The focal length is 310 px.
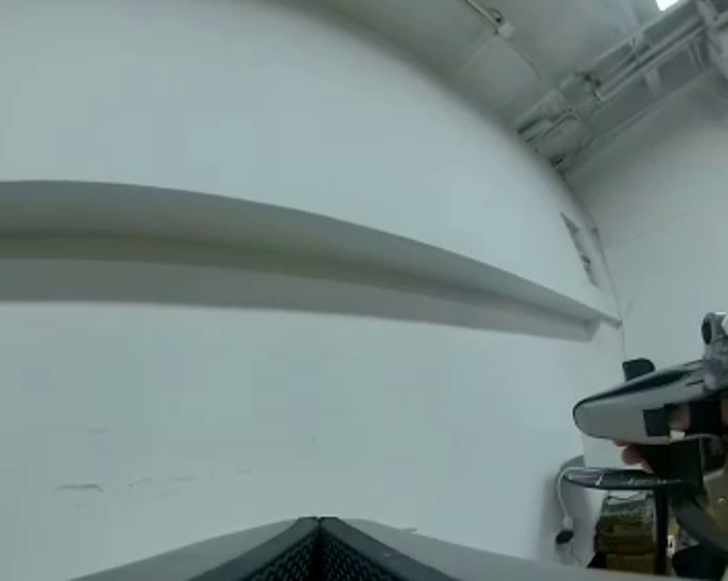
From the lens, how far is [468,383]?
0.987m

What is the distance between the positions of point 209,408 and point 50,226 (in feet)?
1.660

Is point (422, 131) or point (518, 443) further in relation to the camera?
point (422, 131)

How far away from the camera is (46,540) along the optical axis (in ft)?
0.789

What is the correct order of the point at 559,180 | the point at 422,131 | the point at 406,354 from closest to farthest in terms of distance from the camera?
1. the point at 406,354
2. the point at 422,131
3. the point at 559,180

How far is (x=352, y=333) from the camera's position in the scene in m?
0.796

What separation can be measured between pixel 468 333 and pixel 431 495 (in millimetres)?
571

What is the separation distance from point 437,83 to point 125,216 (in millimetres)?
1900

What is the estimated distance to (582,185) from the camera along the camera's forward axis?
280.9 cm

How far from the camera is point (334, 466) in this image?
605mm

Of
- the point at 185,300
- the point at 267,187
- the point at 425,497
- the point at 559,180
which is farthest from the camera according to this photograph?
the point at 559,180

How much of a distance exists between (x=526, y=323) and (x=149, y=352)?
1494 millimetres

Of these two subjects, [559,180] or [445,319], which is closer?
[445,319]

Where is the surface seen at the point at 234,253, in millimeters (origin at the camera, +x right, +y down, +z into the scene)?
(-300, -96, 704)

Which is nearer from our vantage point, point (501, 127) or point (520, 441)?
point (520, 441)

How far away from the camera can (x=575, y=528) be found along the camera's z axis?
108.1 cm

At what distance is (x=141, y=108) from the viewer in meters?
0.555

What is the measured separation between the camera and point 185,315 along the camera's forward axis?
22.57 inches

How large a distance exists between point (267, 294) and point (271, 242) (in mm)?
126

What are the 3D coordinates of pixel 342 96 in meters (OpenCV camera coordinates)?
(-0.057, -0.664, 1.023)

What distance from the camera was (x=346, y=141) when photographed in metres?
0.891

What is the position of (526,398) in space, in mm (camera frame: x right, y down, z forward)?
(680, 413, 1183)

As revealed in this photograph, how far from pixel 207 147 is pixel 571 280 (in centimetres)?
182.9
